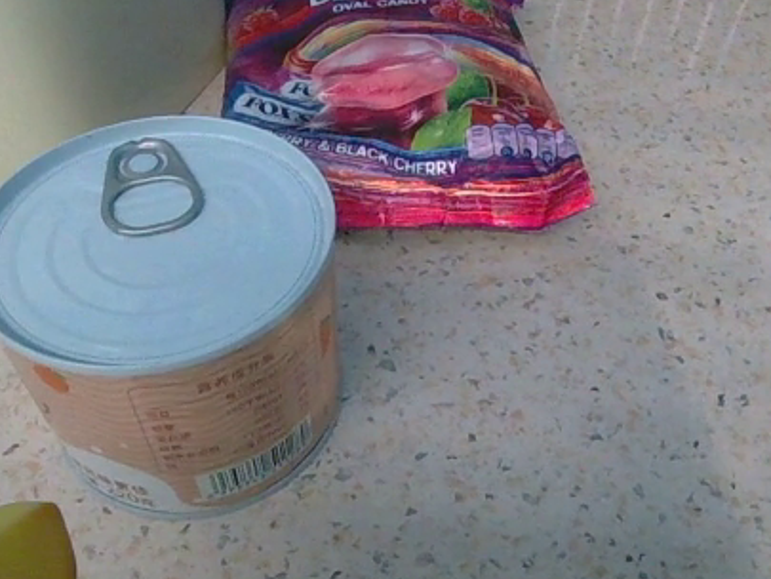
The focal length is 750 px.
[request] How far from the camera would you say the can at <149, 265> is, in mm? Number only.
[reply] 151
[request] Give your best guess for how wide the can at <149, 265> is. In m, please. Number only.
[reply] 0.07
